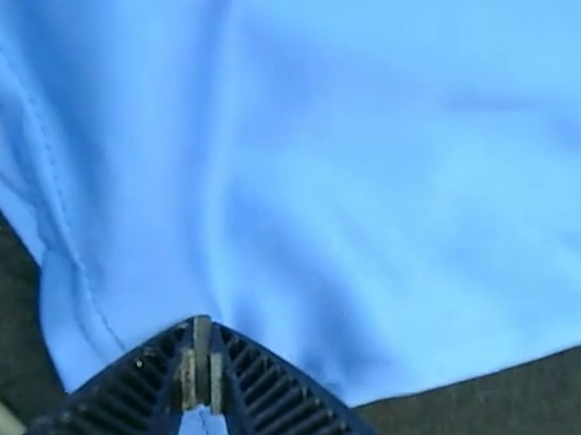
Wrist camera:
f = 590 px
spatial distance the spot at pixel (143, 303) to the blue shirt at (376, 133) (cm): 6.2
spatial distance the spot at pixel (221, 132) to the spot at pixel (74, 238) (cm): 3.7
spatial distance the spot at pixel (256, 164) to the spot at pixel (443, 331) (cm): 6.1
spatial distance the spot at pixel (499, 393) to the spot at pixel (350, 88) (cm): 9.2
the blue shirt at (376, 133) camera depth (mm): 129
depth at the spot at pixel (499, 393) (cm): 15.9
